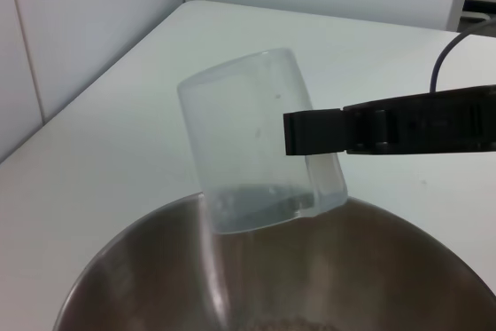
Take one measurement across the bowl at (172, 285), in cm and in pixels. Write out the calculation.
Real size ~ 20.8 cm
Edges: (81, 274), (475, 274)
Size in the image = 475 - 81 = 394 px
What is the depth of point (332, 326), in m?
0.35
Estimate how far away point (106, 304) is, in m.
0.30
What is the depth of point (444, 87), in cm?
60.3
